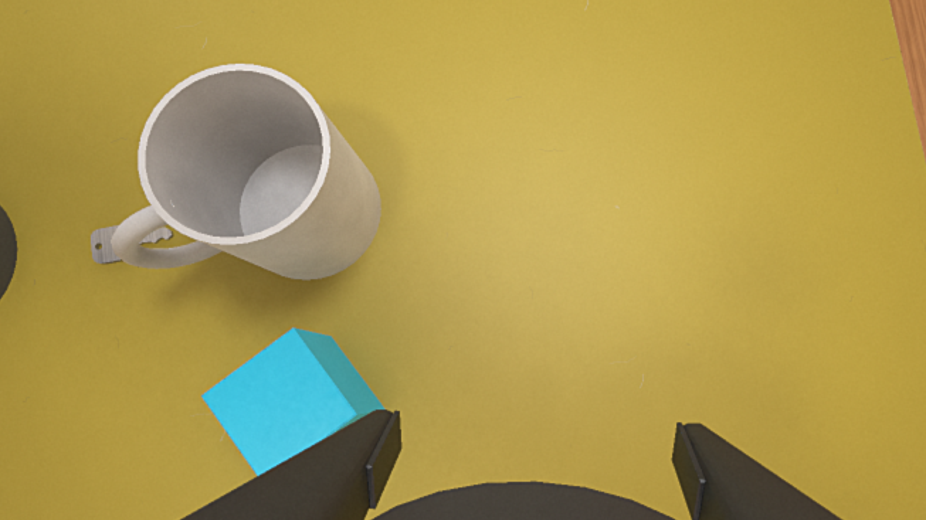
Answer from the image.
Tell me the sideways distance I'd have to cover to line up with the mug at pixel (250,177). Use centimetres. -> Left 16.7 centimetres
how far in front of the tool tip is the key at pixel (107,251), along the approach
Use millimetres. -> About 177 millimetres
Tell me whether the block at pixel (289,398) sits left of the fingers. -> Yes
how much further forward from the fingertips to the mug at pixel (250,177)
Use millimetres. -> About 199 millimetres
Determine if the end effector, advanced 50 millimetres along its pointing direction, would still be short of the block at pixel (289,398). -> Yes
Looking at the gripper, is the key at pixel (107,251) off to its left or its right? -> Left
